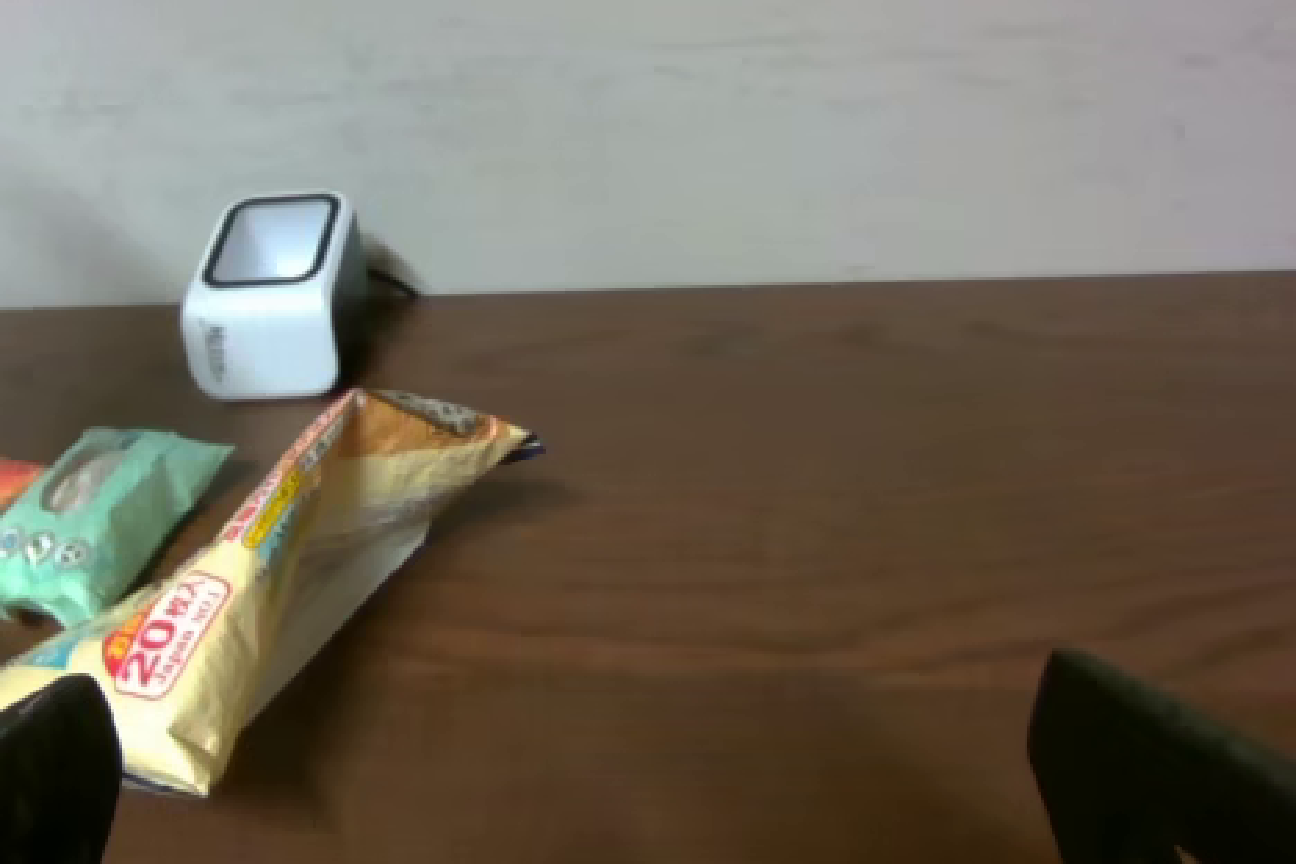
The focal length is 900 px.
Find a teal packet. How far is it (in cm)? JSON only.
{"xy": [56, 560], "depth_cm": 35.6}
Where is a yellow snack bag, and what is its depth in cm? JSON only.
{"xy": [206, 643], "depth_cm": 24.8}
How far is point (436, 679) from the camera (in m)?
0.33
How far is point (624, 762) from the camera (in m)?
0.29
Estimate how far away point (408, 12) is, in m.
0.55
